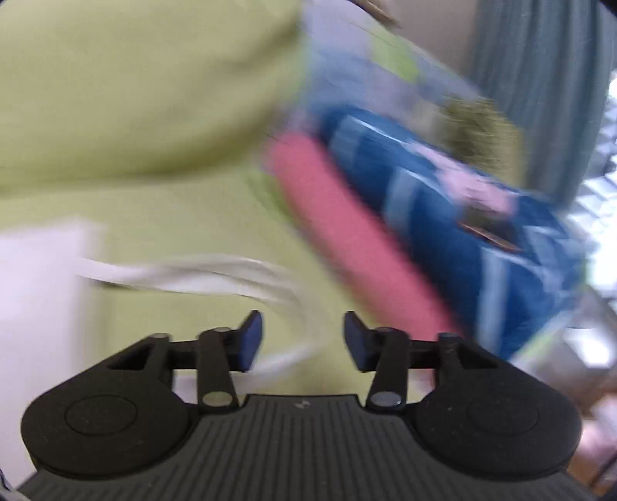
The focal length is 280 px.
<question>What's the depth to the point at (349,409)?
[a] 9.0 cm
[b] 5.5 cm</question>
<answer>b</answer>
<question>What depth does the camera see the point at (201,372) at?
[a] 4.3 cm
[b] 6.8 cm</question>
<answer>b</answer>
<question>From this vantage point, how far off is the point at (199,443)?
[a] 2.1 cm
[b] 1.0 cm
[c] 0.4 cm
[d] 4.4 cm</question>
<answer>d</answer>
